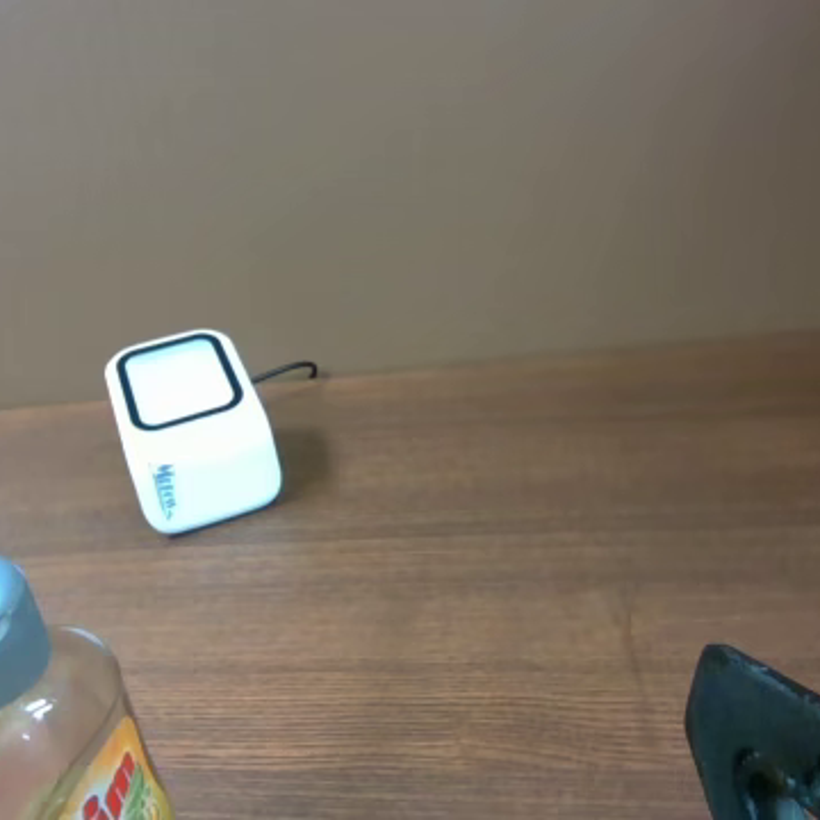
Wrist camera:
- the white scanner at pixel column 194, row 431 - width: 88 millimeters
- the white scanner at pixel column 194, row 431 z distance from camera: 451 millimeters
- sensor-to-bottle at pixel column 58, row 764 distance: 169 millimeters
